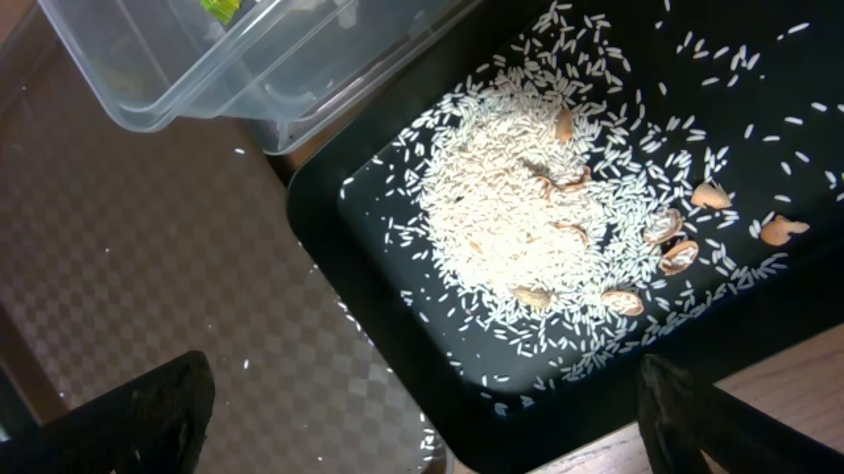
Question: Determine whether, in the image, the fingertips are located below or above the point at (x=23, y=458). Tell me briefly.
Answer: In the image, the fingertips are above the point at (x=23, y=458).

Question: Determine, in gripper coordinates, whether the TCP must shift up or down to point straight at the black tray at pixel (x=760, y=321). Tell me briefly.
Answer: Move the gripper down.

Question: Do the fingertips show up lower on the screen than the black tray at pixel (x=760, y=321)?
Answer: Yes.

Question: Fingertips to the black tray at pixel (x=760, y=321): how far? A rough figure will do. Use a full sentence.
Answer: Right now, the black tray is 0.18 m from the gripper tips.

